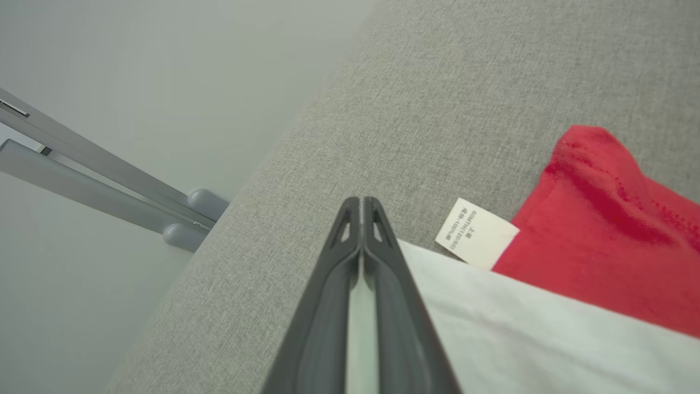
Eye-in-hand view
Operator: What's the camera depth reading for the white label at (475, 232)? Round it.
Robot: 5 inches
Operator: What's the camera depth reading for pixel (525, 111)? Round it.
Robot: 6 inches
Operator: What's the camera depth reading for pixel (211, 249)? Round it.
Robot: 9 inches
Operator: What's the camera depth reading for the rail at (100, 187)? Round it.
Robot: 15 inches
Operator: What's the camera depth reading for pixel (283, 182)? Round it.
Robot: 9 inches
Operator: What's the camera depth reading for pixel (50, 326)? Round it.
Robot: 15 inches
Operator: How much distance separates the camera from pixel (307, 209)? Round it.
Robot: 8 inches
